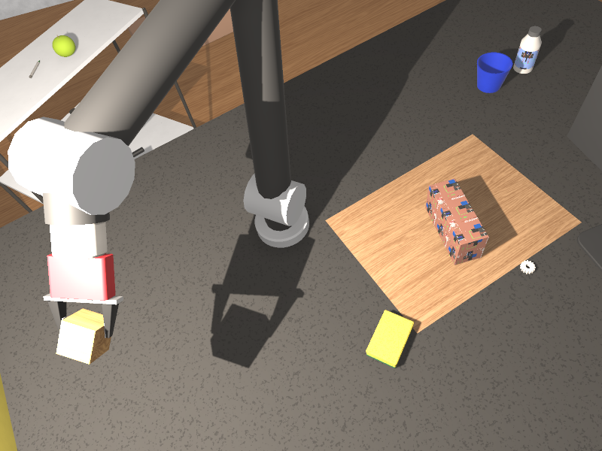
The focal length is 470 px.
The cube located at <83, 337> or the sponge located at <390, 338>, farther from camera? Reply in plain English.
I'd go with the sponge.
Distance of the cup located at <493, 66> relative to the cube located at <83, 337>, in centimeters? Reply in plain English.
That's roughly 122.8 cm.
Which has the larger depth value, the gear located at <527, 264> or the cup located at <493, 66>? Reply in plain English.
The cup is farther.
